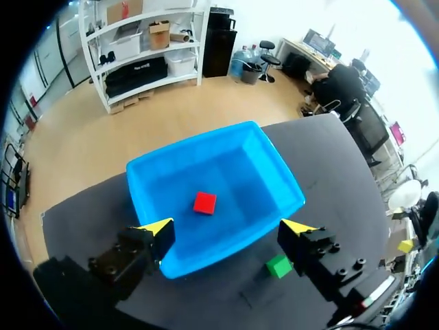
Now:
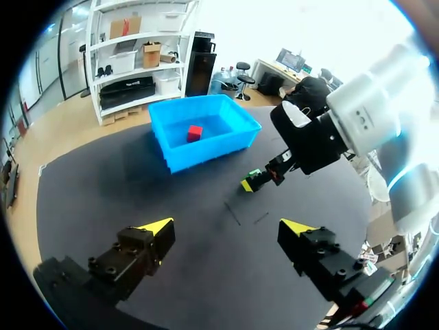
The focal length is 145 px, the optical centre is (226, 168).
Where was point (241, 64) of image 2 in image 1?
[264, 43]
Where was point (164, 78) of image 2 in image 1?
[178, 58]
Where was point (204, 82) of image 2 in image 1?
[223, 61]
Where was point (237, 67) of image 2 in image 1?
[261, 46]
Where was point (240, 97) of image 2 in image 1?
[263, 79]
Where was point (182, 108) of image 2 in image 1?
[185, 155]
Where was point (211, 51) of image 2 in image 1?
[231, 28]
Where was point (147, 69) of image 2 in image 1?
[156, 51]
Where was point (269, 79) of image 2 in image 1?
[295, 60]
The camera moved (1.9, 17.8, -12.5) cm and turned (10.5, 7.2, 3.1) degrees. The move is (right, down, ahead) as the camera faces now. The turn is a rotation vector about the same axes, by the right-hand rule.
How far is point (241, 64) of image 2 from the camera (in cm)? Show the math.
In image 1: (264, 43)
Lens distortion: too large to triangulate
Depth: about 188.9 cm
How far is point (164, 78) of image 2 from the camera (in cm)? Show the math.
In image 1: (178, 58)
Lens distortion: too large to triangulate
Depth: about 137.4 cm
